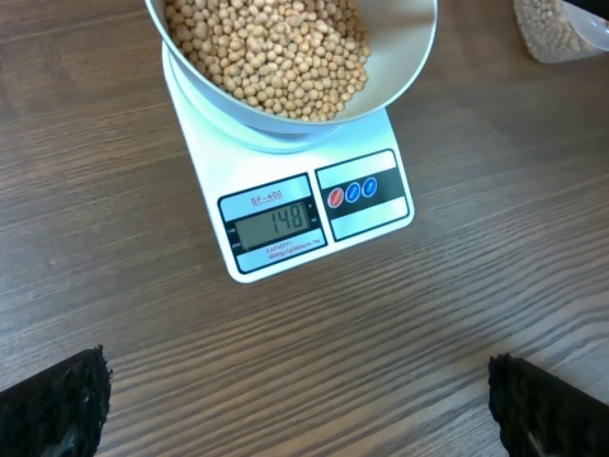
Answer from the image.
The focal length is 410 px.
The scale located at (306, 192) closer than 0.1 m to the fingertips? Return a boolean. false
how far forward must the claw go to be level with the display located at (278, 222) around 19.3 cm
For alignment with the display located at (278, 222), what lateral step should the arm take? left: 2.2 cm
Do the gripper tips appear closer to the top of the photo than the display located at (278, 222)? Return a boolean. false
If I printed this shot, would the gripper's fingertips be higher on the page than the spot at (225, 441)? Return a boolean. true
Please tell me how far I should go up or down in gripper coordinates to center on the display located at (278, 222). down: 5.2 cm
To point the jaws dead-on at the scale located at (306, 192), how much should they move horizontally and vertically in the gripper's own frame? left: 0.3 cm, then down: 3.5 cm
